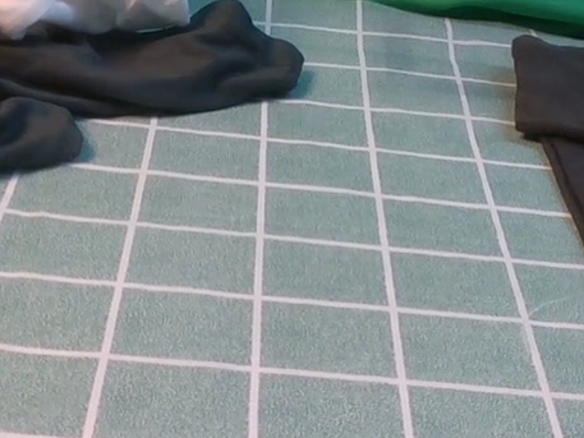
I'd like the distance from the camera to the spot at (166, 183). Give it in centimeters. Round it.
46 cm
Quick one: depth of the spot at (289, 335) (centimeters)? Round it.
38 cm
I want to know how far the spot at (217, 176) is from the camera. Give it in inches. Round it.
18 in
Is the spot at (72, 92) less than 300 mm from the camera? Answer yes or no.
no
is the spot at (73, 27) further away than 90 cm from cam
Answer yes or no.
no
